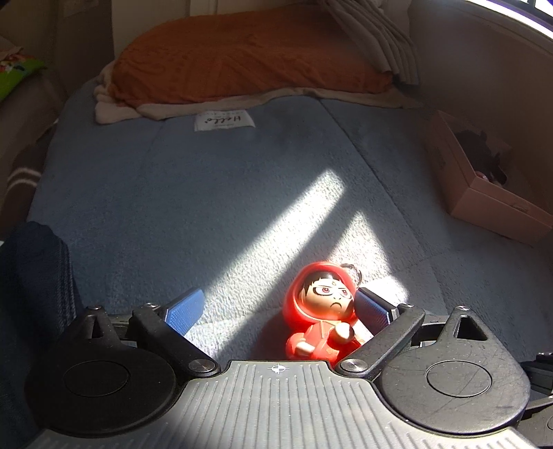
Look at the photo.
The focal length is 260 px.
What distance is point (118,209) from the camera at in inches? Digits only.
8.7
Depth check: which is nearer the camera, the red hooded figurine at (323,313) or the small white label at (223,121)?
red hooded figurine
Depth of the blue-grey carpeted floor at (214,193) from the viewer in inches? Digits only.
9.9
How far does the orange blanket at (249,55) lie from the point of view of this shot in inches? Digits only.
15.6
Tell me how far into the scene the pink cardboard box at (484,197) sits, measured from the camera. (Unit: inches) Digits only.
9.3
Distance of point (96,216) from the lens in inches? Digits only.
8.4
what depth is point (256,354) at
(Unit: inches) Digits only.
6.3
